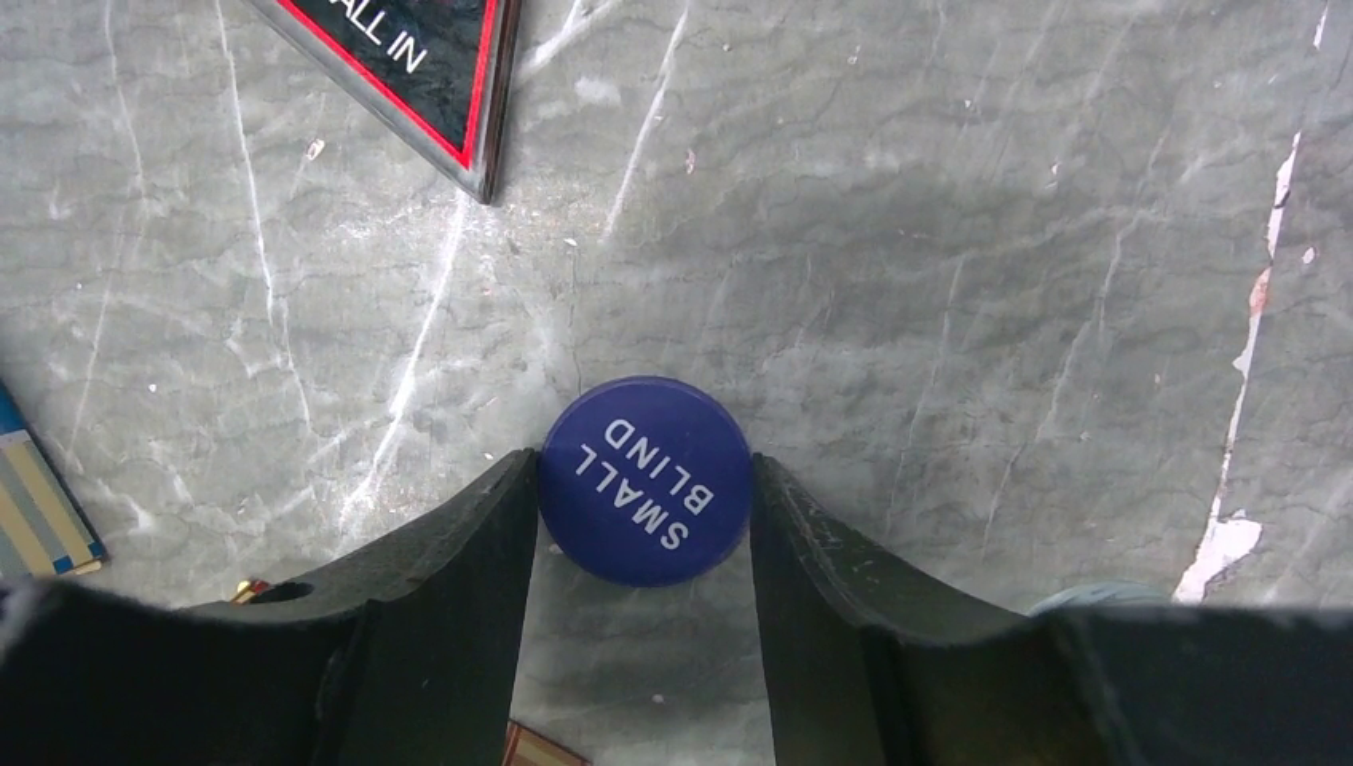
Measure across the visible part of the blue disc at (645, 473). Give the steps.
Actual size ≈ 4.6 cm
Edge pixels: (645, 377), (645, 586)
Size in the image = 586 - 377 = 209 px
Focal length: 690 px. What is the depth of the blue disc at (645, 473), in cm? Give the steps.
Distance from the camera = focal length * actual size / size in the image = 690 * 4.6 / 209 = 15.2 cm
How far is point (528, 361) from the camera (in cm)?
14.9
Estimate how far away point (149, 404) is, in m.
0.150
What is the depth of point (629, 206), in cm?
14.3
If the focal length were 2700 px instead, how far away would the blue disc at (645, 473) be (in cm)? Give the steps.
Distance from the camera = focal length * actual size / size in the image = 2700 * 4.6 / 209 = 59.4 cm
